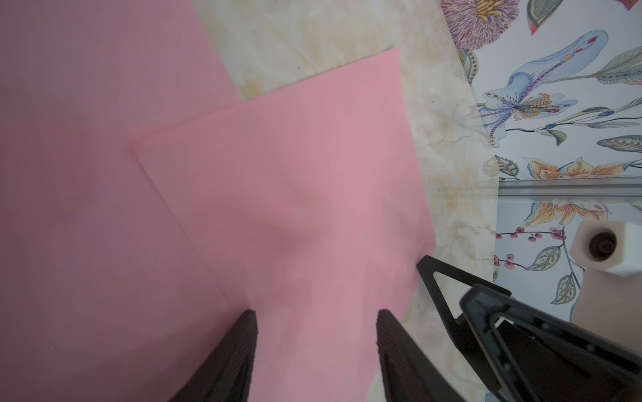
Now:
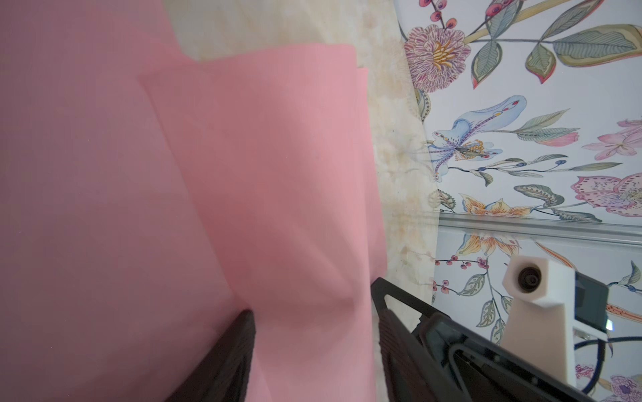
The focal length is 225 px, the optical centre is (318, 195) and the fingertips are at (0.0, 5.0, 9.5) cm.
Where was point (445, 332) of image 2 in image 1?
[486, 302]
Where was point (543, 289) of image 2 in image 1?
[619, 255]
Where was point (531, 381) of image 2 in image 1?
[587, 348]
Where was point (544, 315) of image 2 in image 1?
[623, 284]
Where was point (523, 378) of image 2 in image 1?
[578, 346]
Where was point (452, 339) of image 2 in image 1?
[493, 308]
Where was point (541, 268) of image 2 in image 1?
[616, 232]
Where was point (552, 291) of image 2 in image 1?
[630, 257]
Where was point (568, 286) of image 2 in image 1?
out of view
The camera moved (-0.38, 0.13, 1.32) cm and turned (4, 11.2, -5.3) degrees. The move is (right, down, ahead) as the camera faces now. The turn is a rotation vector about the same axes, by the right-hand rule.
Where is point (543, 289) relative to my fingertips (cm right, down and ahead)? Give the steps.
Match in image 1: (619, 255)
Lens distortion: small
With the camera's turn undone = (619, 255) rotated by (-4, -11.2, 5.3) degrees = (520, 280)
Shift in x = 520 - 543 = -23 px
Pixels from centre = 520 - 318 = 202 px
Depth = (focal length * move right - pixels from centre * move ahead) / shift = (225 * (-0.38) - 202 * 1.32) / (-23) = (-85.5 - 266.64) / (-23) = -352.14 / (-23) = 15.3 cm
Right of the camera ~ 15.4 cm
Down from the camera ~ 6.0 cm
From the fingertips = (right, down, depth) - fingertips = (15.4, 6.0, 15.3) - (0.0, 5.0, 9.5) = (15.4, 1.0, 5.8) cm
Would the fingertips close on that exact spot? no
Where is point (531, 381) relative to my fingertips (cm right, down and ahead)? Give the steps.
Match in image 1: (587, 348)
Lens distortion: small
With the camera's turn undone = (587, 348) rotated by (-4, -11.2, 5.3) degrees = (496, 362)
Shift in x = 496 - 531 = -35 px
Pixels from centre = 496 - 318 = 178 px
Depth = (focal length * move right - pixels from centre * move ahead) / shift = (225 * (-0.38) - 178 * 1.32) / (-35) = (-85.5 - 234.96) / (-35) = -320.46 / (-35) = 9.2 cm
Right of the camera ~ 8.8 cm
Down from the camera ~ 7.1 cm
From the fingertips = (right, down, depth) - fingertips = (8.8, 7.1, 9.2) - (0.0, 5.0, 9.5) = (8.8, 2.1, -0.3) cm
Would the fingertips close on that exact spot? no
